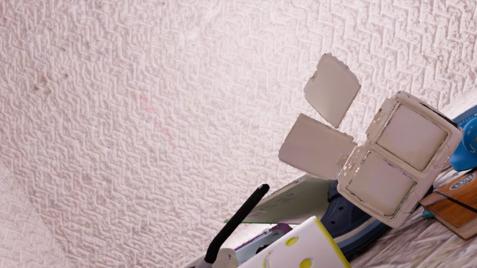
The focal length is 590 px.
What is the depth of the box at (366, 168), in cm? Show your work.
Opposite edges: (304, 88), (442, 170)
Physical span ≈ 18.4 cm
Apparent span = √((442 − 304)² + (170 − 88)²) = 161 px
Depth = focal length × physical span ÷ apparent span = 590 × 18.4 ÷ 161 = 67.4 cm
